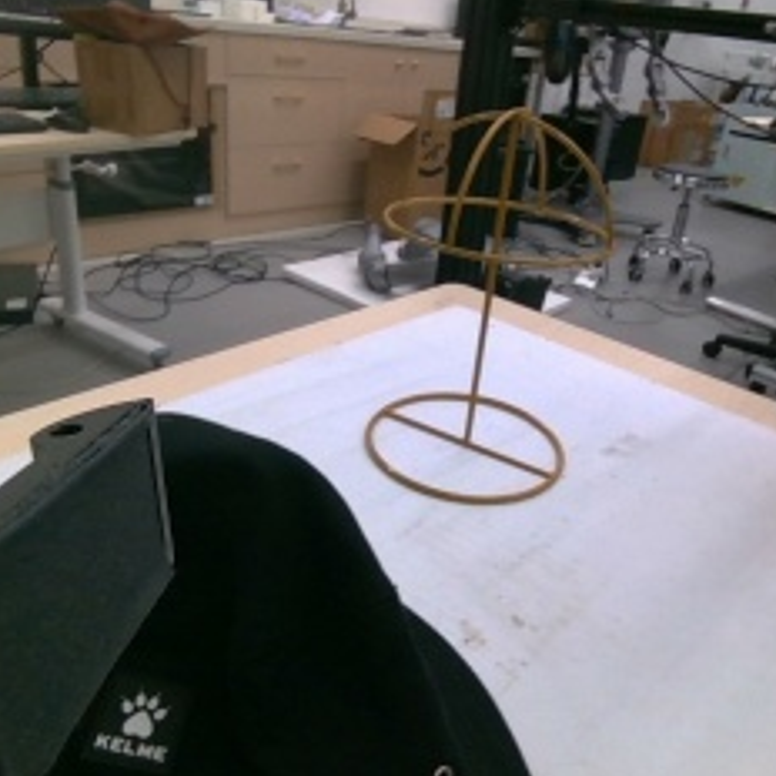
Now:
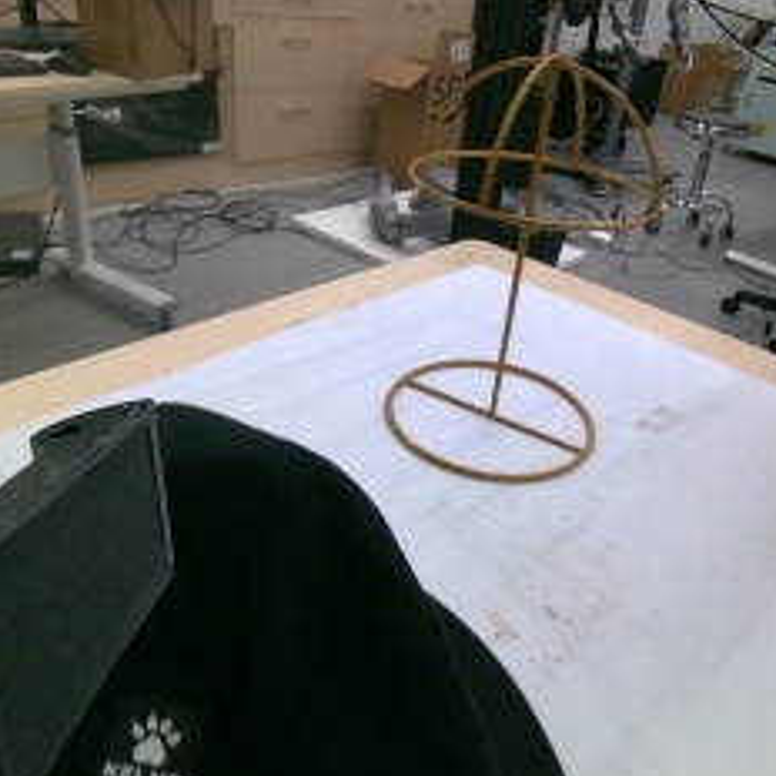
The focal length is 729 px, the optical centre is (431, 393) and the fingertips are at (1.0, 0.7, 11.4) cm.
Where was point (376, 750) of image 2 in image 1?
[345, 723]
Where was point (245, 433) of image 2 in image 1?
[235, 436]
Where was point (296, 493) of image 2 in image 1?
[279, 490]
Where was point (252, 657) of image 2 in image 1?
[235, 638]
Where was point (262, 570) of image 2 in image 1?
[245, 558]
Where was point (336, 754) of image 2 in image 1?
[309, 726]
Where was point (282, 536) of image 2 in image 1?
[263, 527]
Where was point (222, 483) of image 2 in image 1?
[215, 485]
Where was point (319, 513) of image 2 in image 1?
[300, 509]
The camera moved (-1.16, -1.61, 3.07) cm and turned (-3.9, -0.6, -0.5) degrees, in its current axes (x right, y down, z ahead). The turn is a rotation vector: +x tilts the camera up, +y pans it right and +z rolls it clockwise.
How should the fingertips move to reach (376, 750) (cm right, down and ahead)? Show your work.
In image 1: (345, 723)
Lens distortion: small
Corrected for the turn = (345, 723) rotated by (3.9, 0.6, 0.5) degrees = (352, 664)
Parallax in y = 664 - 750 = -86 px
Pixels from centre = 664 - 393 = 271 px
Depth = (focal length × move down - pixels from centre × move ahead) / parallax = (729 × (-1.61) - 271 × 3.07) / (-86) = (-1173.69 - 831.97) / (-86) = -2005.66 / (-86) = 23.3 cm
Right of the camera = (x - centre x) × depth / focal length = (376 - 431) × 23.3 / 729 = -1.8 cm
Down from the camera = (y - centre y) × depth / focal length = (750 - 393) × 23.3 / 729 = 11.4 cm
From the fingertips = (right, down, depth) - fingertips = (-1.8, 11.4, 23.3) - (1.0, 0.7, 11.4) = (-2.8, 10.7, 11.9) cm
If I closed now, would that point be between the fingertips? no
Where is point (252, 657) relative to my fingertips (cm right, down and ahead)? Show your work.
In image 1: (235, 638)
Lens distortion: small
Corrected for the turn = (235, 638) rotated by (3.9, 0.6, 0.5) degrees = (245, 582)
Parallax in y = 582 - 657 = -75 px
Pixels from centre = 582 - 393 = 189 px
Depth = (focal length × move down - pixels from centre × move ahead) / parallax = (729 × (-1.61) - 189 × 3.07) / (-75) = (-1173.69 - 580.23) / (-75) = -1753.92 / (-75) = 23.4 cm
Right of the camera = (x - centre x) × depth / focal length = (252 - 431) × 23.4 / 729 = -5.7 cm
Down from the camera = (y - centre y) × depth / focal length = (657 - 393) × 23.4 / 729 = 8.5 cm
From the fingertips = (right, down, depth) - fingertips = (-5.7, 8.5, 23.4) - (1.0, 0.7, 11.4) = (-6.7, 7.8, 12.0) cm
If I closed now, would that point be between the fingertips? no
